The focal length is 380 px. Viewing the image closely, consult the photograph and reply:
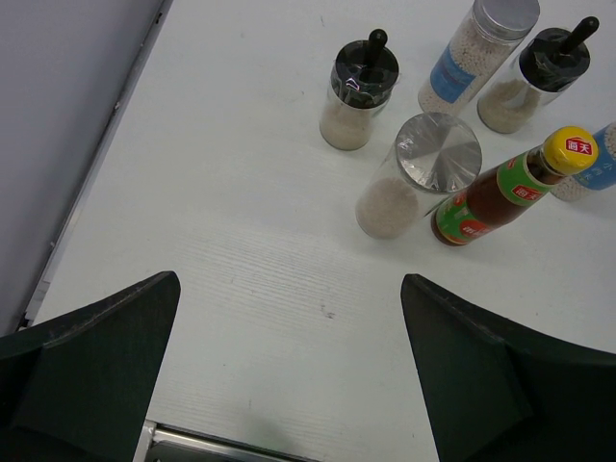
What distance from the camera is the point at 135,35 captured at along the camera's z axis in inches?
18.87

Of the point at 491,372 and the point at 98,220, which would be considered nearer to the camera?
the point at 491,372

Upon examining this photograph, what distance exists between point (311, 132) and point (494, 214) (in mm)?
222

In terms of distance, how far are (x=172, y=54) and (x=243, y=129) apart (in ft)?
0.431

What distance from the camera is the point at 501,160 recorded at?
1.503 feet

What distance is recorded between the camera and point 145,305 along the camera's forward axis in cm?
11.7

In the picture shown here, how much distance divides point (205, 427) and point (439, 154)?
0.319 m

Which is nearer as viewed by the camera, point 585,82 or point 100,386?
point 100,386

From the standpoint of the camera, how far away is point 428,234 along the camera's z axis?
423mm

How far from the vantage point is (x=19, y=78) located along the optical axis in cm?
34.2

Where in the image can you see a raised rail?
[87,183]

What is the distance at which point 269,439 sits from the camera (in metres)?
0.355

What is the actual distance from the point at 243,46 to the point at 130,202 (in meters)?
0.239

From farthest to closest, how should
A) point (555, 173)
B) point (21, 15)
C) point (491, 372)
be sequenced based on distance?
point (21, 15), point (555, 173), point (491, 372)

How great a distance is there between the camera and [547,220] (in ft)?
1.449

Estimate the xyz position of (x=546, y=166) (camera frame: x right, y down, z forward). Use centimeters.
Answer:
(17.2, -5.0, 26.3)

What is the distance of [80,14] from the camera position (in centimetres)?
39.6

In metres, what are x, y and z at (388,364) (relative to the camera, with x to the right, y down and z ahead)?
(0.087, 0.129, 0.383)
